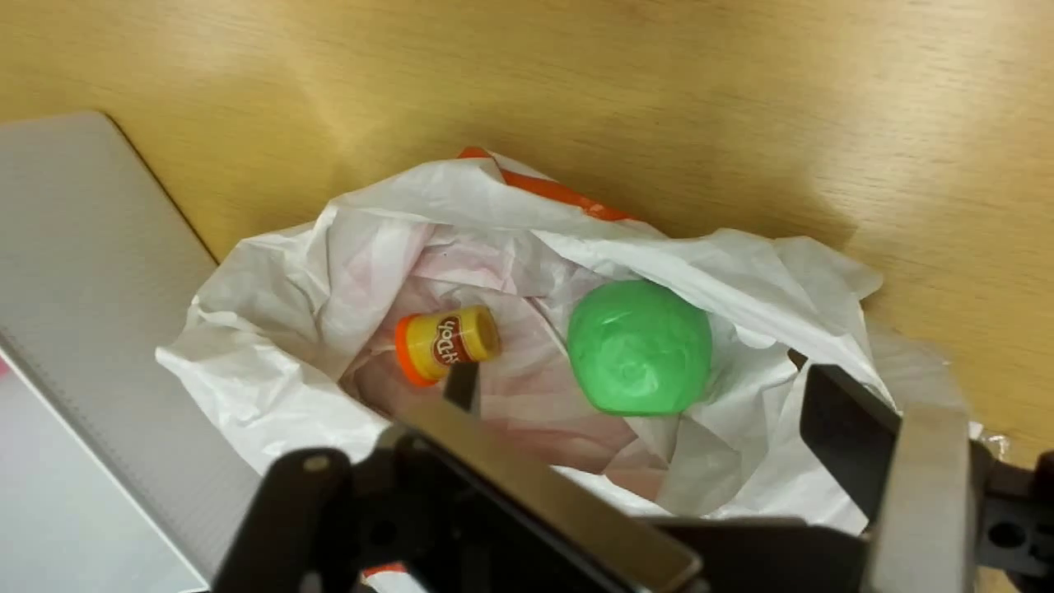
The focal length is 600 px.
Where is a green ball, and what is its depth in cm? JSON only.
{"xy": [638, 332], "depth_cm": 30.5}
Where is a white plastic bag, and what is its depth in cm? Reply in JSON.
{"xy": [440, 240], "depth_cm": 38.2}
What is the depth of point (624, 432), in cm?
41.2
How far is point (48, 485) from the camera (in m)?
0.545
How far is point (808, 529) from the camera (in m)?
0.093
